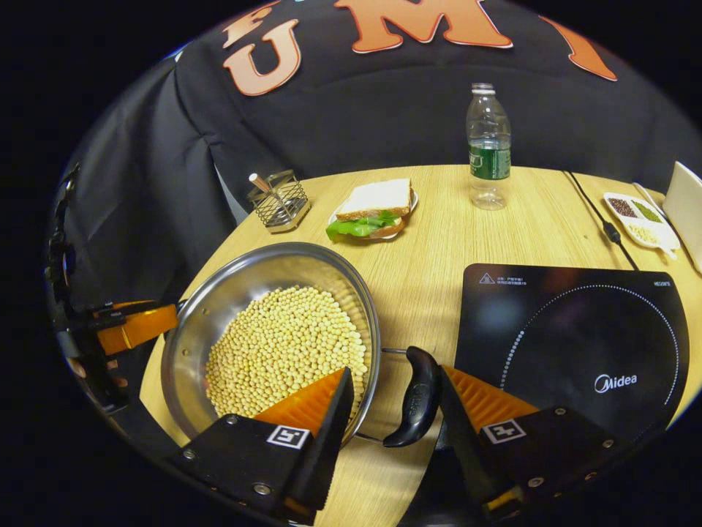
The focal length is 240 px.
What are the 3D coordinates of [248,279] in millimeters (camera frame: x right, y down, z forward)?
(-129, 22, 272)

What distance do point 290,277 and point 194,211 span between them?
747 mm

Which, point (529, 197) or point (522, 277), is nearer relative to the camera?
point (522, 277)

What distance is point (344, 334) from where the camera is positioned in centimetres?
21.2

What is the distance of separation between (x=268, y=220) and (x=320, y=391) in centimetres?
43.8

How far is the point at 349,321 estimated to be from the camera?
220 millimetres

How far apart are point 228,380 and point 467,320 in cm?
27.0

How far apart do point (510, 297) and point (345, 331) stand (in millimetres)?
154

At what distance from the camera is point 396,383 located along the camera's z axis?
19.1 cm

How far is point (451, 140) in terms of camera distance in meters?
0.43

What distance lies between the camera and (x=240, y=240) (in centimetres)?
52.9

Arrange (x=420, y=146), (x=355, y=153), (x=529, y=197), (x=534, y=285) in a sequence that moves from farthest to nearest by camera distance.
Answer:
(x=355, y=153) → (x=420, y=146) → (x=529, y=197) → (x=534, y=285)

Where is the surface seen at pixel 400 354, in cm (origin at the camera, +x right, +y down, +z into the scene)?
(4.7, 10.3, 21.3)

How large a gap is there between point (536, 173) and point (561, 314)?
0.40 meters

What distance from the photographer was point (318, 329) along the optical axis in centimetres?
22.9

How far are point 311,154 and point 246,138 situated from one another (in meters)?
0.25

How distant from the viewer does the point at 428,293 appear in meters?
0.26

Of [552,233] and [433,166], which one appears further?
[433,166]

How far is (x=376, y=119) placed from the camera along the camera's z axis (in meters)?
0.45

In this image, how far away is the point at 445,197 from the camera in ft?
1.24

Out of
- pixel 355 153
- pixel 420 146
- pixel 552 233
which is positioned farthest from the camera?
pixel 355 153

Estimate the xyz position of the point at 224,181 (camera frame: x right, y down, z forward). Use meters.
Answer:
(-0.515, -0.363, 0.771)

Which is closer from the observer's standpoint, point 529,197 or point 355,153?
point 529,197
